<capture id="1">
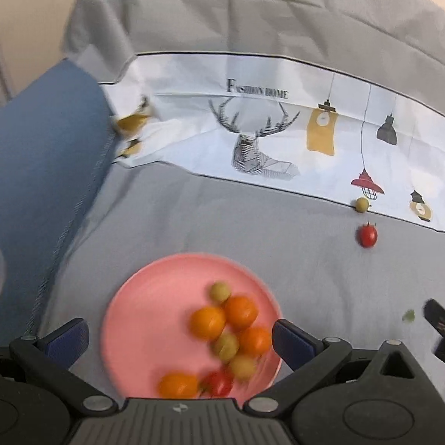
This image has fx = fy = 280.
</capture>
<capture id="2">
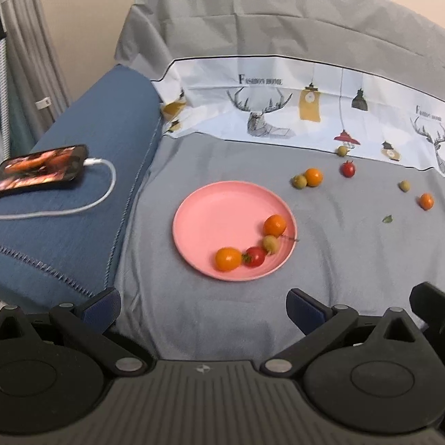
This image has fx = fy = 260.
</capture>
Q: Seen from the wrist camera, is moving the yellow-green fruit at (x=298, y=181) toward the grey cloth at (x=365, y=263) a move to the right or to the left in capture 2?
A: right
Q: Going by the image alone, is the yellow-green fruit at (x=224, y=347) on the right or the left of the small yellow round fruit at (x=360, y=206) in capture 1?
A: left
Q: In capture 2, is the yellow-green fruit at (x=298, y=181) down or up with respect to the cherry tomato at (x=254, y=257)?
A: up
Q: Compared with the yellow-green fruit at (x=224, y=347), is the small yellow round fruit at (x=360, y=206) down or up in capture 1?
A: up
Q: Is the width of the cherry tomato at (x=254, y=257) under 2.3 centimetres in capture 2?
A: nope
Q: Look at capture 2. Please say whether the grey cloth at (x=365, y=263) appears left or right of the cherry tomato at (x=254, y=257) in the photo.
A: right
